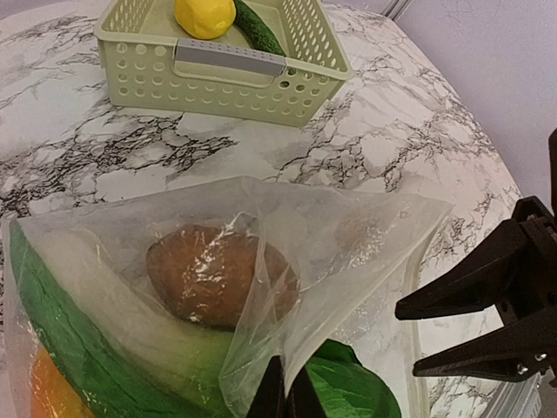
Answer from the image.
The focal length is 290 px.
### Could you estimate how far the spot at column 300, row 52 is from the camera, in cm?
Close to 31 centimetres.

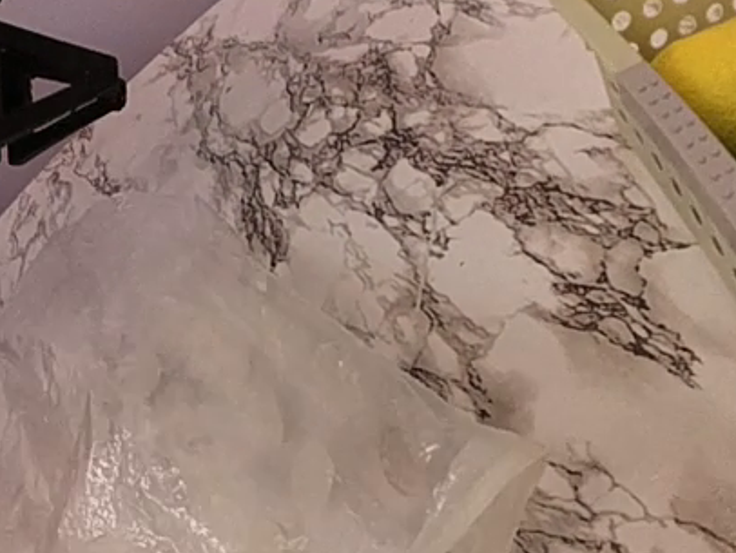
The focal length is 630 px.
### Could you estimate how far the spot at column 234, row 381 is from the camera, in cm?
Close to 29 centimetres.

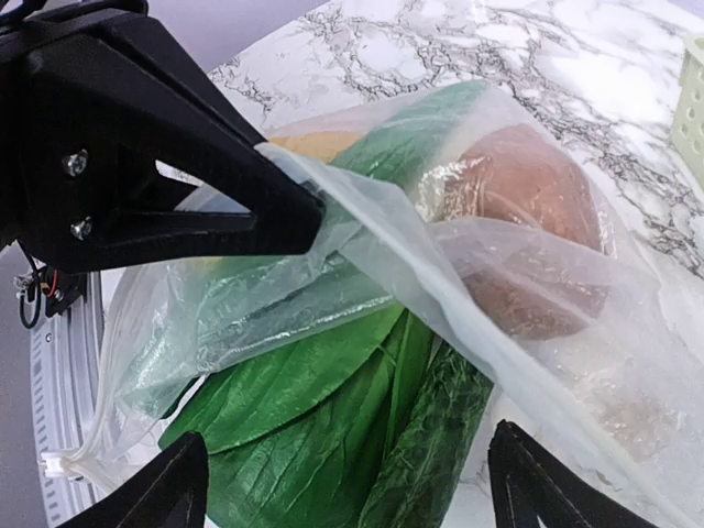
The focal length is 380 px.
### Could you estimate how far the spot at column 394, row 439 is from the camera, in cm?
Close to 11 centimetres.

